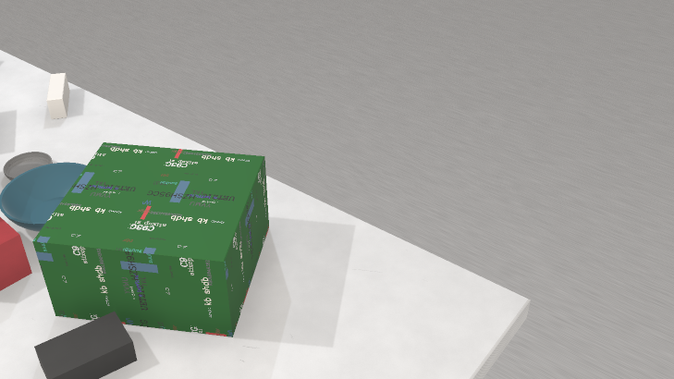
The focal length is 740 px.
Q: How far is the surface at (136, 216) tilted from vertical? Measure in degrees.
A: 90
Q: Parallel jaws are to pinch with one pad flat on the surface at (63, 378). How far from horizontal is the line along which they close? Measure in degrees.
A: 1
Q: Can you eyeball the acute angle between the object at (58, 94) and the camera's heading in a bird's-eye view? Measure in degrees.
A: 14
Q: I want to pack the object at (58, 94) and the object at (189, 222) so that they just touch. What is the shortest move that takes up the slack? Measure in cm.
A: 24
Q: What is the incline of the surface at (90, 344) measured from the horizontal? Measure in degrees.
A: 0
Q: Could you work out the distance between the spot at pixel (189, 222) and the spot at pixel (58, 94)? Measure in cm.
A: 42
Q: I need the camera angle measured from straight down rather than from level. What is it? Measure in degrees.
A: 53
